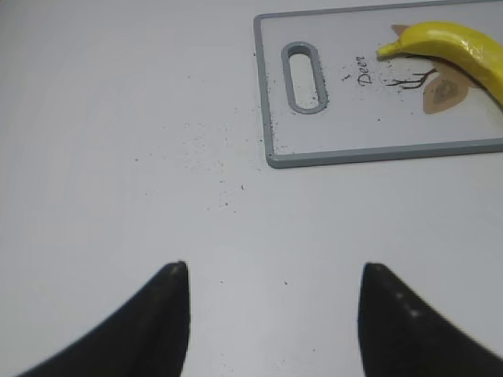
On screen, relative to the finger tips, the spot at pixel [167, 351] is lower.
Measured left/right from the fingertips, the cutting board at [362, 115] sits 0.09 m to the right.
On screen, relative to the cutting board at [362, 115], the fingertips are lower.
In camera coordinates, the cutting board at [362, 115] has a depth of 0.44 m.
